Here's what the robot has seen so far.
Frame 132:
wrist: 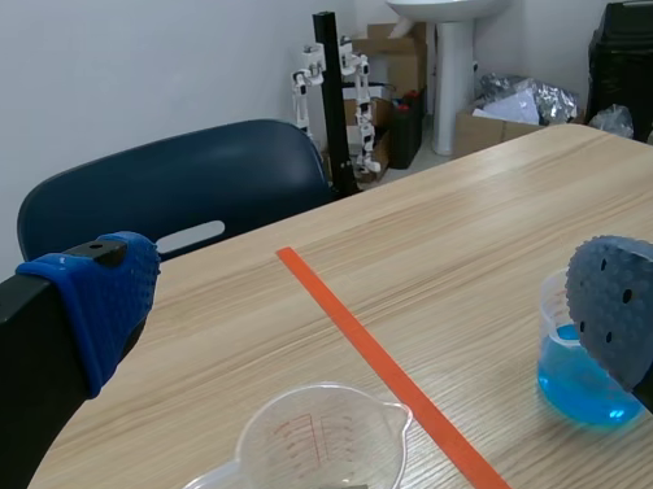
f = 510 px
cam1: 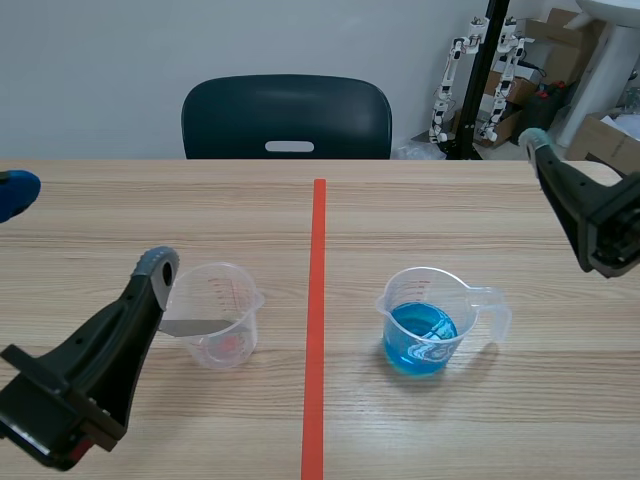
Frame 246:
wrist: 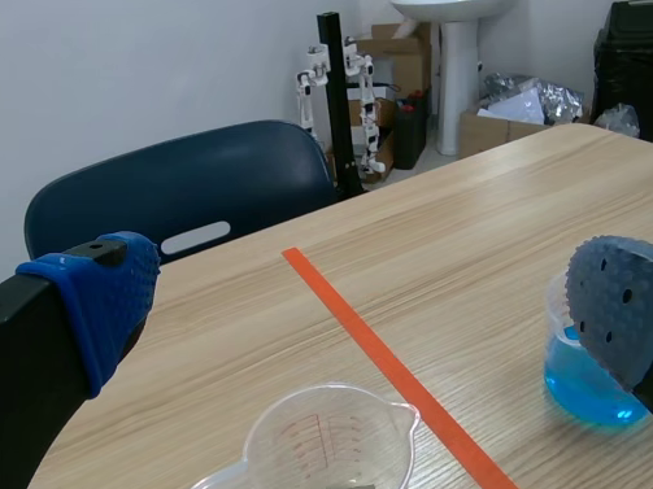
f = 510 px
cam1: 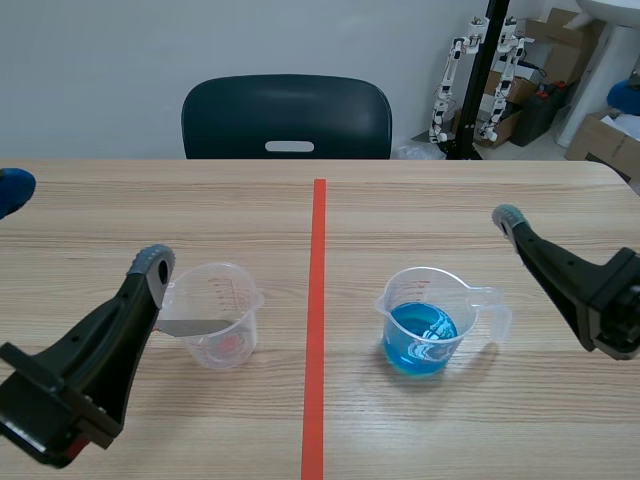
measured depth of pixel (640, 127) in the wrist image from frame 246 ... 2.32 m
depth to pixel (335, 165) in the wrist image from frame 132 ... 2.12 m
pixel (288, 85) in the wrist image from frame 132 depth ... 1.93 m
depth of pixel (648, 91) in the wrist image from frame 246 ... 2.22 m
